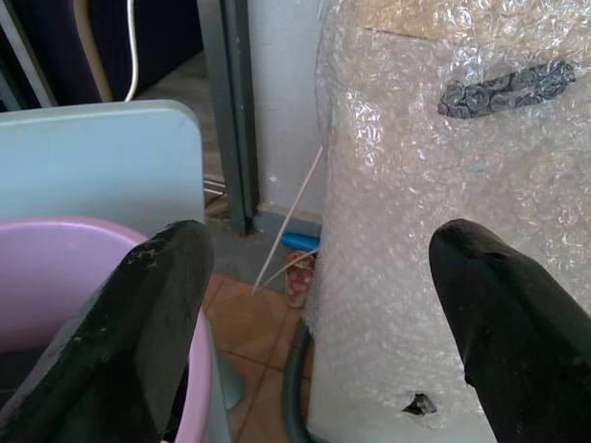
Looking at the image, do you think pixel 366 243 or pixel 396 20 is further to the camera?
pixel 366 243

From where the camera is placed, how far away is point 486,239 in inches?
3.38

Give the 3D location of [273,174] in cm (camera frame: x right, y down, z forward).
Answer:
(-5.3, -11.7, 96.3)

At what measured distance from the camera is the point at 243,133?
86.6 cm

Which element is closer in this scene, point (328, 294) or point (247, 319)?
point (328, 294)

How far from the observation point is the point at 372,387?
0.345 metres

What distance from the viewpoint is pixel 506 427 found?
7.0 cm

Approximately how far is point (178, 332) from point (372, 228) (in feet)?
0.617

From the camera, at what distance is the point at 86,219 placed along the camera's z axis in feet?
1.048

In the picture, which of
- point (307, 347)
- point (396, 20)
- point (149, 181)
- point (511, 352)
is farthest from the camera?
point (307, 347)

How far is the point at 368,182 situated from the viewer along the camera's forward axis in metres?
0.233

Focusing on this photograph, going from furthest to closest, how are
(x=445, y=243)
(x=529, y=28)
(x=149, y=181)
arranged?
(x=149, y=181) > (x=529, y=28) > (x=445, y=243)

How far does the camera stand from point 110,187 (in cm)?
40.2

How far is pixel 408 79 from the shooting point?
0.184 meters

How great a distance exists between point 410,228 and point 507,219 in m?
0.052

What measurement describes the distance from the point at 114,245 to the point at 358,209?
0.197 metres

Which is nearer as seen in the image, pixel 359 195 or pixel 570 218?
pixel 570 218

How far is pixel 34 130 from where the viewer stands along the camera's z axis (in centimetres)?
35.6

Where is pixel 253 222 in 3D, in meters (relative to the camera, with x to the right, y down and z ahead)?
(-0.113, 0.004, 1.053)

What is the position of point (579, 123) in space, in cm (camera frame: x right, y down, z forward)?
(12.0, -4.1, 16.2)

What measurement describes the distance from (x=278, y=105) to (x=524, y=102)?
2.376 feet

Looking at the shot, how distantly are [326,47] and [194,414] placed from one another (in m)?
0.214

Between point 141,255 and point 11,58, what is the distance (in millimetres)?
1315
